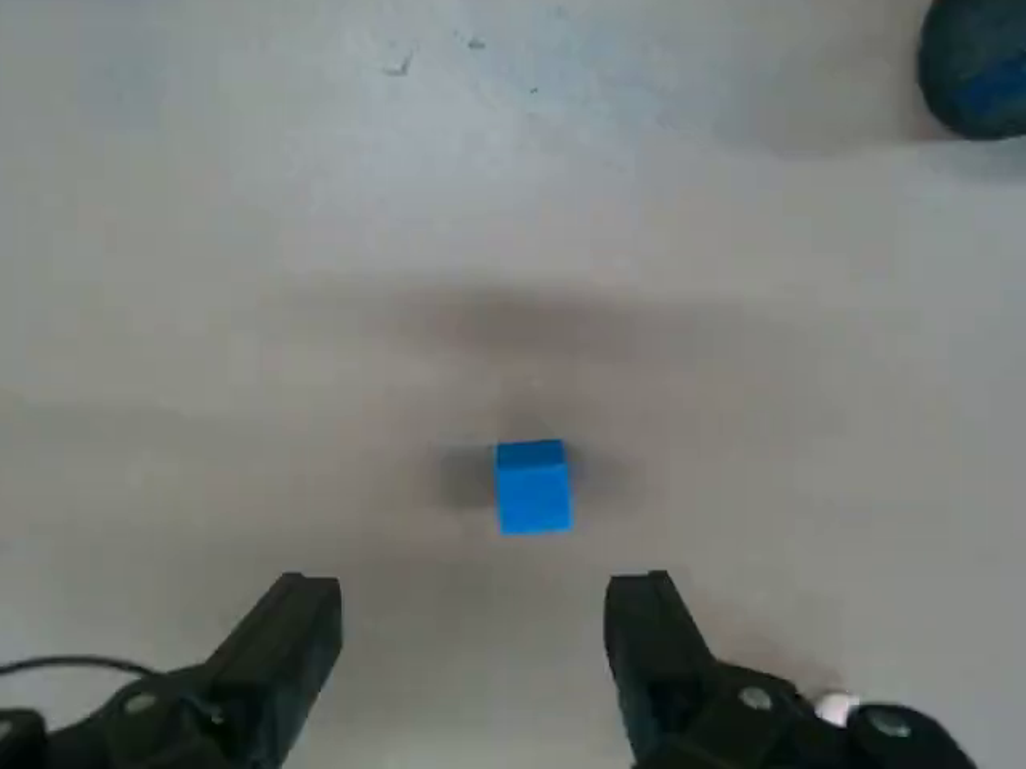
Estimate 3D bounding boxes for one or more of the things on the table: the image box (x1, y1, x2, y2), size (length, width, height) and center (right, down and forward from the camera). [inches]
1. blue cube: [495, 439, 572, 535]; [1.5, 1.4, 1.4]; [0.4, 2.0, 12.4] in

